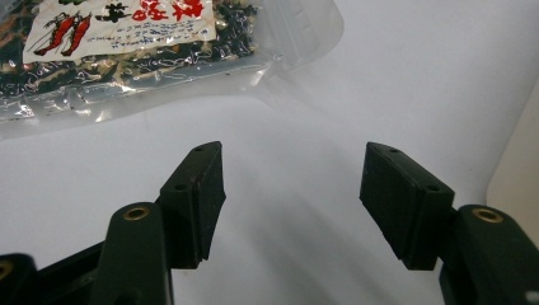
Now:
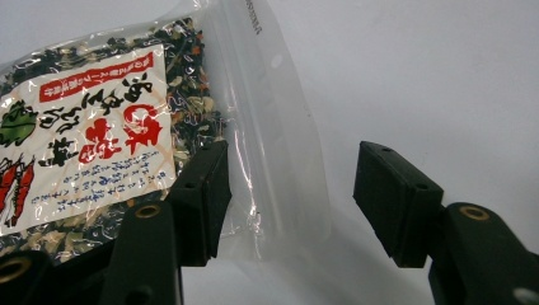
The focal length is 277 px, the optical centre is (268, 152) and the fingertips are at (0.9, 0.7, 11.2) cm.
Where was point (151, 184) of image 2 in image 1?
[195, 37]
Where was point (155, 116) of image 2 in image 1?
[199, 0]
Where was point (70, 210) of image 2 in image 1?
[122, 48]
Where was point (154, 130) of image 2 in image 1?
[197, 8]
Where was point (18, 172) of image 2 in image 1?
[75, 21]
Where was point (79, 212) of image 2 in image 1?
[130, 50]
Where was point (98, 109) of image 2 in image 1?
out of view
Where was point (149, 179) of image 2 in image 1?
[193, 34]
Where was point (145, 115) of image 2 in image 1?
out of view
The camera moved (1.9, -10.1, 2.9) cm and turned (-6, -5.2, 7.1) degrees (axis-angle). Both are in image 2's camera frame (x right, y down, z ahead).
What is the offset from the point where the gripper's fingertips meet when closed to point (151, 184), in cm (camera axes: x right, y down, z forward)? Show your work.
Same point in image 1: (195, 37)
Lens distortion: small
Without the rotation = (195, 37) rotated by (6, 5.2, -7.1) degrees = (203, 13)
Shift in y = 13 − 184 = -171 px
Pixels from centre = 13 − 152 = -139 px
Depth = (focal length × move down − pixels from centre × move ahead) ÷ shift = (277 × (-10.1) − (-139) × 2.9) ÷ (-171) = (-2797.7 − (-403.1)) ÷ (-171) = -2394.6 ÷ (-171) = 14.0 cm
Right of the camera = (x − centre x) × depth ÷ focal length = (151 − 268) × 14.0 ÷ 277 = -5.9 cm
Down from the camera = (y − centre y) × depth ÷ focal length = (184 − 152) × 14.0 ÷ 277 = 1.6 cm
Offset = (right, down, depth) − fingertips = (-5.9, 1.6, 14.0) − (0.9, 0.7, 11.2) = (-6.8, 0.9, 2.8) cm
Would closing now pinch that exact spot? no
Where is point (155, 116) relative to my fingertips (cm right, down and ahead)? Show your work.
Same point in image 1: (199, 0)
Lens distortion: small
Without the rotation = (199, 0) rotated by (6, 5.2, -7.1) degrees = (201, -27)
Shift in y = -27 − 116 = -143 px
Pixels from centre = -27 − 152 = -179 px
Depth = (focal length × move down − pixels from centre × move ahead) ÷ shift = (277 × (-10.1) − (-179) × 2.9) ÷ (-143) = (-2797.7 − (-519.1)) ÷ (-143) = -2278.6 ÷ (-143) = 15.9 cm
Right of the camera = (x − centre x) × depth ÷ focal length = (155 − 268) × 15.9 ÷ 277 = -6.5 cm
Down from the camera = (y − centre y) × depth ÷ focal length = (116 − 152) × 15.9 ÷ 277 = -2.1 cm
Offset = (right, down, depth) − fingertips = (-6.5, -2.1, 15.9) − (0.9, 0.7, 11.2) = (-7.4, -2.8, 4.7) cm
Would closing now pinch that exact spot? no
